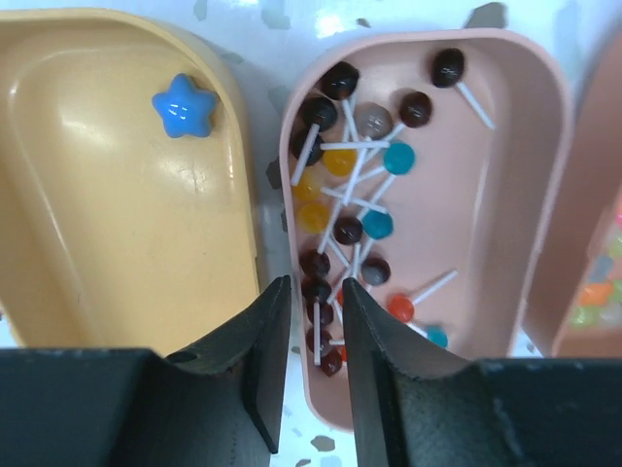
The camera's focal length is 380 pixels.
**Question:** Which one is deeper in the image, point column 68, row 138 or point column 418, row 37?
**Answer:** Point column 68, row 138

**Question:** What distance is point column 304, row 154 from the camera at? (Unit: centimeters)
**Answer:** Around 15.7 centimeters

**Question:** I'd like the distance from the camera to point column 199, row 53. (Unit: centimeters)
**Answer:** Around 12.0 centimeters

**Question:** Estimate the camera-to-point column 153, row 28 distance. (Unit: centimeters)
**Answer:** Around 11.0 centimeters

